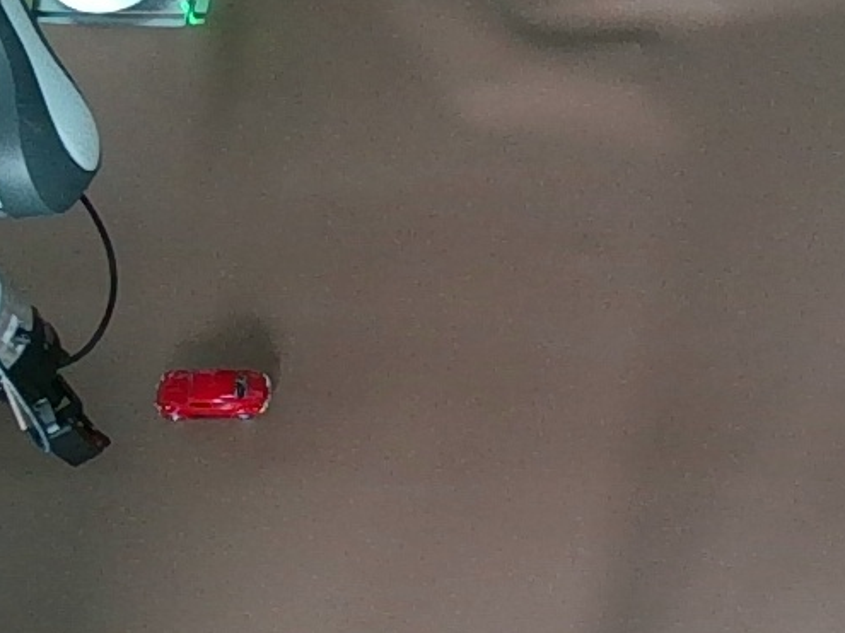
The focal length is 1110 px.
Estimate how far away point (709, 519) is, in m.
1.069
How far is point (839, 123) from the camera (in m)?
1.205
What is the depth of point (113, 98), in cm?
122.0
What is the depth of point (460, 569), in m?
1.053
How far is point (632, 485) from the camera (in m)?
1.080
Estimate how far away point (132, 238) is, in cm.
116.3
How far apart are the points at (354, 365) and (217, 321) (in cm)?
15.1
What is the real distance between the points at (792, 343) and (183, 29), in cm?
76.0
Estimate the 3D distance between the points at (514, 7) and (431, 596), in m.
0.654
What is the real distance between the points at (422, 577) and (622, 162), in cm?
48.8
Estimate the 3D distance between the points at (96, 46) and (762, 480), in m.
0.869
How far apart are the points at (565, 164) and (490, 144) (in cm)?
8.5
